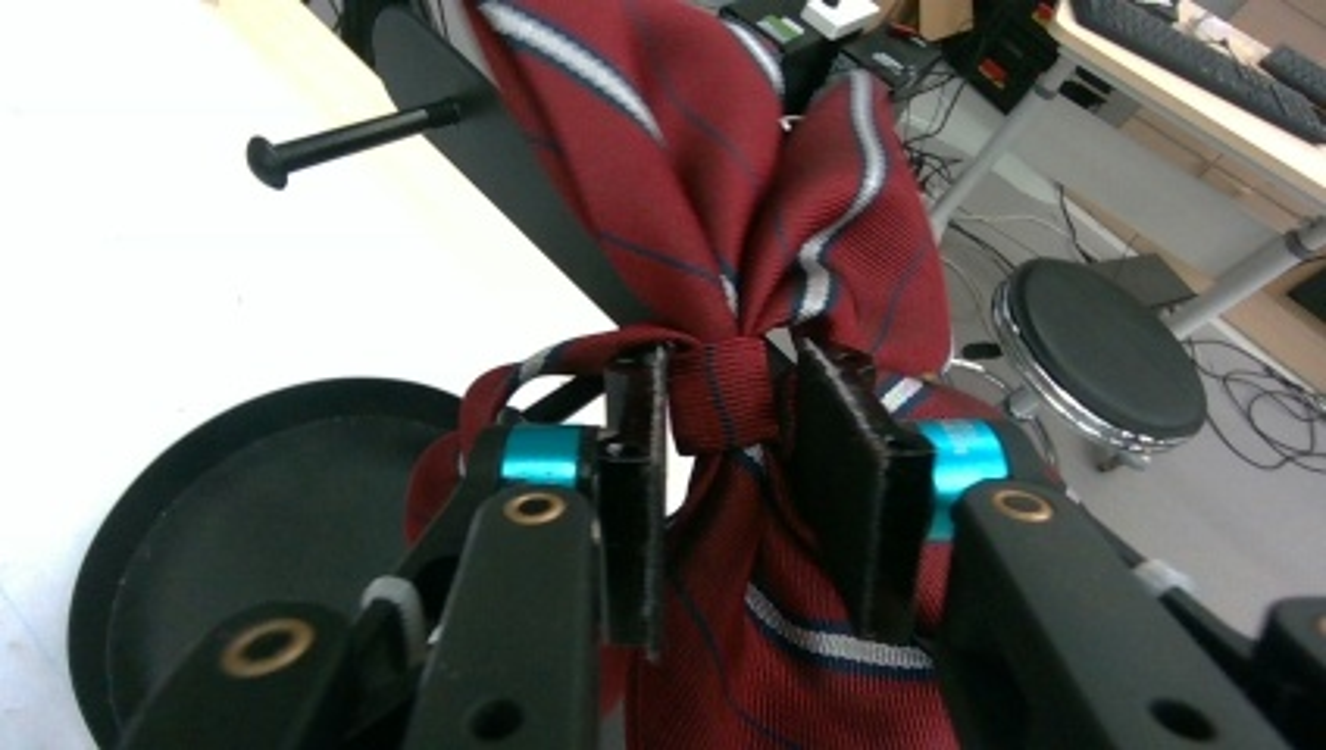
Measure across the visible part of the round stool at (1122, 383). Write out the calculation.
Real span ≈ 30.3 cm
Edges: (993, 309), (1199, 427)
Span in the image = √((1199 - 993)² + (427 - 309)²) = 237 px
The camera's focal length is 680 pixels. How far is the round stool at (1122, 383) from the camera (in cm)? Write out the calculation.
Distance from the camera = focal length × real span / span in the image = 680 × 30.3 / 237 = 86.9 cm
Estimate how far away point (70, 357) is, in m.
0.265
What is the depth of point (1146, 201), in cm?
147.1
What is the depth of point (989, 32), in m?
2.289
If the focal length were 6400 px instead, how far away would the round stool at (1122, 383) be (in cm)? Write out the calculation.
Distance from the camera = focal length × real span / span in the image = 6400 × 30.3 / 237 = 818.2 cm
